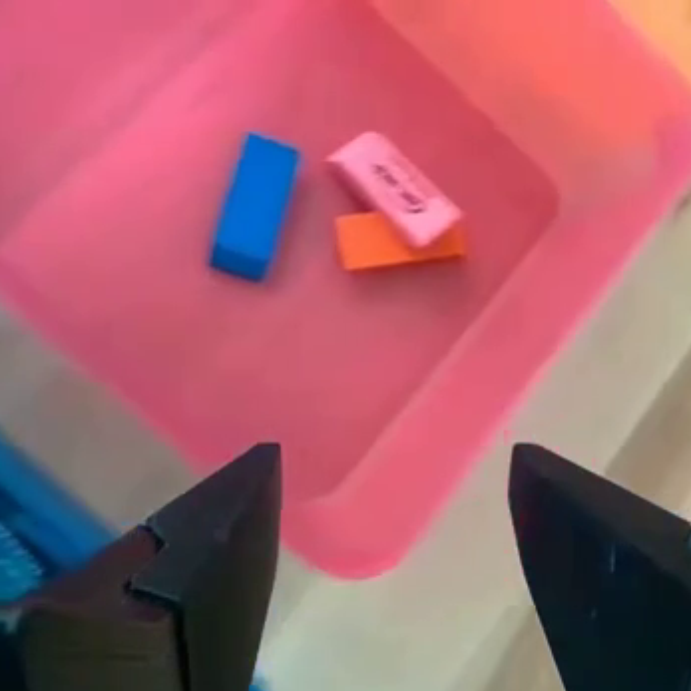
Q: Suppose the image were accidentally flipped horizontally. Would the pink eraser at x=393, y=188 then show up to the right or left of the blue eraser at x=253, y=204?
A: Left
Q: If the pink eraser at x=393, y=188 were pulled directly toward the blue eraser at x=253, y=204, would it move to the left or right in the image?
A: Left
